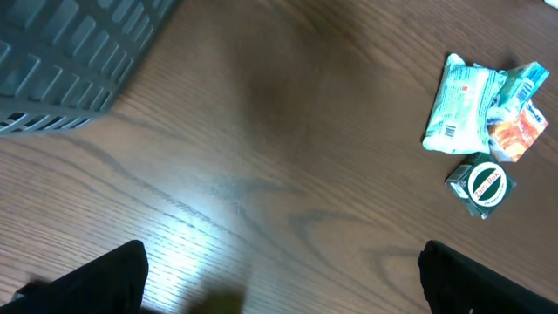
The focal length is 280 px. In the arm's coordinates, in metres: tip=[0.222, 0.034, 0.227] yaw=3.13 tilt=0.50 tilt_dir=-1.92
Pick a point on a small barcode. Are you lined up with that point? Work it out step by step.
Small barcode: pixel (451, 131)
Going straight down, the gripper lands at: (244, 188)
Offset right in the picture ≈ 0.248 m
Offset up in the picture ≈ 0.070 m
Picture right, in the arm's axes = (cos(yaw), sin(yaw)) = (cos(3.13), sin(3.13)) = (-1.000, 0.012)
Picture up, in the arm's axes = (-sin(yaw), cos(yaw)) = (-0.012, -1.000)
Move = offset right × picture right + offset up × picture up = 0.248 × (-1.000, 0.012) + 0.070 × (-0.012, -1.000) = (-0.249, -0.067) m
New position = tip + move = (0.222, 0.034) + (-0.249, -0.067) = (-0.027, -0.033) m
Distance to move = √((-0.249)² + (-0.067)²) = 0.258 m
Lined up (within 0.02 m)? 0.258 ≥ 0.02, so no
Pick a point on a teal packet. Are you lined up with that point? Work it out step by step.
Teal packet: pixel (462, 114)
Going straight down, the gripper lands at: (244, 188)
Offset right in the picture ≈ 0.260 m
Offset up in the picture ≈ 0.090 m
Picture right, in the arm's axes = (cos(yaw), sin(yaw)) = (cos(3.13), sin(3.13)) = (-1.000, 0.012)
Picture up, in the arm's axes = (-sin(yaw), cos(yaw)) = (-0.012, -1.000)
Move = offset right × picture right + offset up × picture up = 0.260 × (-1.000, 0.012) + 0.090 × (-0.012, -1.000) = (-0.261, -0.087) m
New position = tip + move = (0.222, 0.034) + (-0.261, -0.087) = (-0.039, -0.053) m
Distance to move = √((-0.261)² + (-0.087)²) = 0.275 m
Lined up (within 0.02 m)? 0.275 ≥ 0.02, so no
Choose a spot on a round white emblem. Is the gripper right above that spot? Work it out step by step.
Round white emblem: pixel (487, 182)
Going straight down, the gripper lands at: (244, 188)
Offset right in the picture ≈ 0.303 m
Offset up in the picture ≈ 0.007 m
Picture right, in the arm's axes = (cos(yaw), sin(yaw)) = (cos(3.13), sin(3.13)) = (-1.000, 0.012)
Picture up, in the arm's axes = (-sin(yaw), cos(yaw)) = (-0.012, -1.000)
Move = offset right × picture right + offset up × picture up = 0.303 × (-1.000, 0.012) + 0.007 × (-0.012, -1.000) = (-0.303, -0.003) m
New position = tip + move = (0.222, 0.034) + (-0.303, -0.003) = (-0.081, 0.031) m
Distance to move = √((-0.303)² + (-0.003)²) = 0.303 m
Lined up (within 0.02 m)? 0.303 ≥ 0.02, so no
